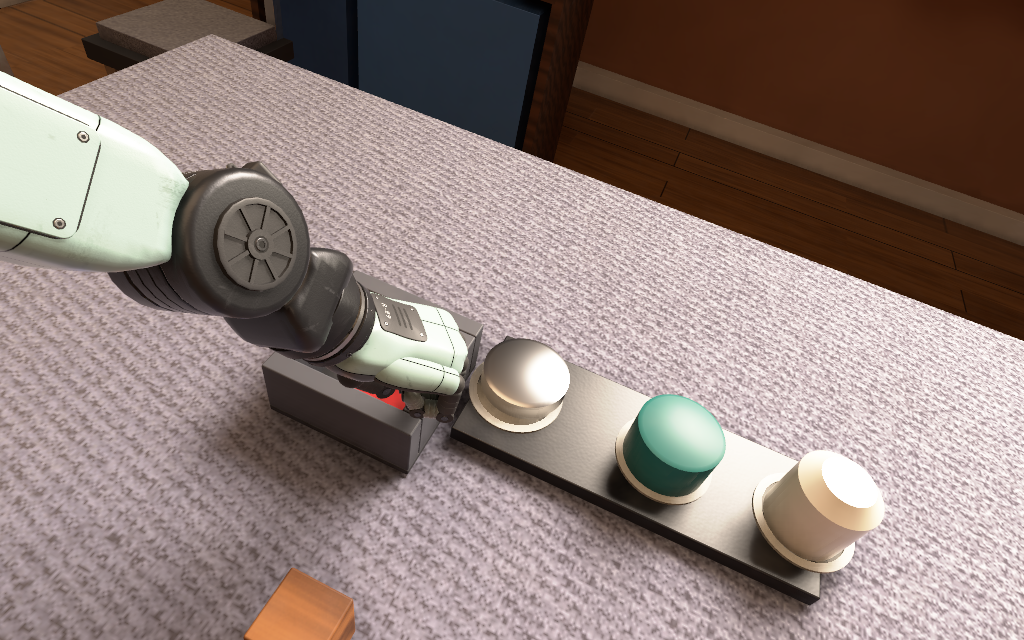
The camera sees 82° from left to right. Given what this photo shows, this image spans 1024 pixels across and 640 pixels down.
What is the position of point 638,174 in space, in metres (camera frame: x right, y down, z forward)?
(0.529, -0.608, 2.453)

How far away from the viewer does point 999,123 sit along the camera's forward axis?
2457 millimetres

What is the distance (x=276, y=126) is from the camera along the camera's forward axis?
896mm

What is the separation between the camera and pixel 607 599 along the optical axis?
0.50 metres

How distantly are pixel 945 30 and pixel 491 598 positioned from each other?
2893 millimetres

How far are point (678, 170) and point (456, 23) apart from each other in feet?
4.01

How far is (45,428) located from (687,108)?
2805 mm

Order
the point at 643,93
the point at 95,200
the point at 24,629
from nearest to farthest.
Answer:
the point at 95,200, the point at 24,629, the point at 643,93

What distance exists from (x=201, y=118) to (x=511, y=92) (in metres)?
1.09

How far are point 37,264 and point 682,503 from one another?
1.663 ft

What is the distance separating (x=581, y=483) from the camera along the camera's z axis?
54.7 centimetres

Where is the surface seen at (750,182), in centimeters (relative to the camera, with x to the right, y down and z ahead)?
(104.5, -60.2, 257.0)

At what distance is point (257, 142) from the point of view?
2.818ft

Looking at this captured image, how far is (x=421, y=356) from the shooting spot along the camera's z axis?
0.40 m

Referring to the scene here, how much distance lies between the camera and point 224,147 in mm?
837

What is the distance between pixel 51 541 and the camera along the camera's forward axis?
0.45 metres

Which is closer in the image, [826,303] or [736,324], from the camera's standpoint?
[736,324]

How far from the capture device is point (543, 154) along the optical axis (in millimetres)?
2063

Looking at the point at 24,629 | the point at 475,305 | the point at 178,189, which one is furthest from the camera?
the point at 475,305

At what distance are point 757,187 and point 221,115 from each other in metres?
2.26

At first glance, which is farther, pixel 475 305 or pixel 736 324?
pixel 736 324

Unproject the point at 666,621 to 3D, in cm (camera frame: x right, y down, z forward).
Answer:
(13.0, 25.3, 49.2)

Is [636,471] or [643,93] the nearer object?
[636,471]
